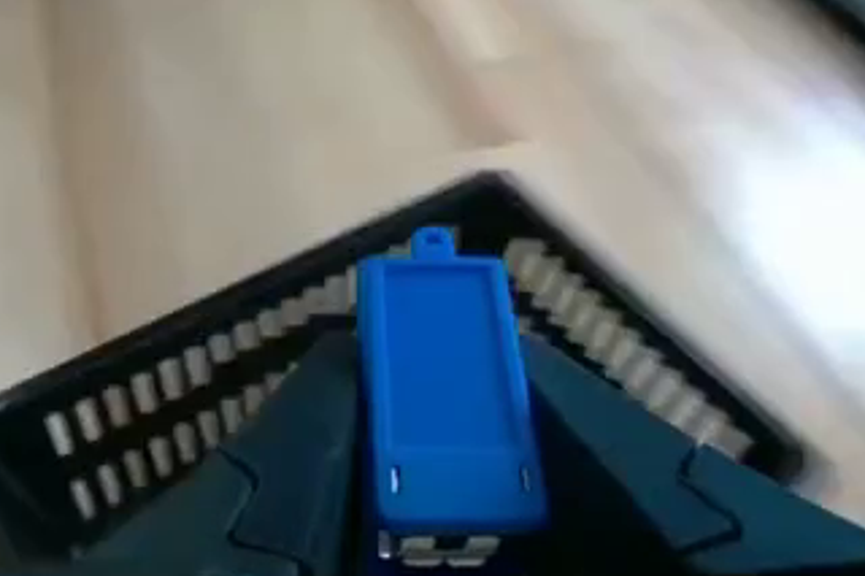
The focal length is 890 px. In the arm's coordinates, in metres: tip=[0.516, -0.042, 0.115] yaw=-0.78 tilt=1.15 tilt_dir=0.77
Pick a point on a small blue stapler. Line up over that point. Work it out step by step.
Small blue stapler: pixel (444, 409)
Going straight down, the gripper lands at: (449, 386)
Gap right in the picture ≈ -0.004 m
Gap up in the picture ≈ -0.013 m
Picture right, in the arm's axes = (cos(yaw), sin(yaw)) = (cos(-0.78), sin(-0.78)) = (0.711, -0.703)
Picture up, in the arm's axes = (-sin(yaw), cos(yaw)) = (0.703, 0.711)
Move = gap right · picture right + gap up · picture up = -0.004 · (0.711, -0.703) + (-0.013) · (0.703, 0.711) = (-0.012, -0.006) m
Goal = tip + move = (0.516, -0.042) + (-0.012, -0.006) = (0.504, -0.048) m
Distance to move = √((-0.012)² + (-0.006)²) = 0.013 m
Lined up before moving (within 0.02 m)? 0.013 < 0.02, so yes
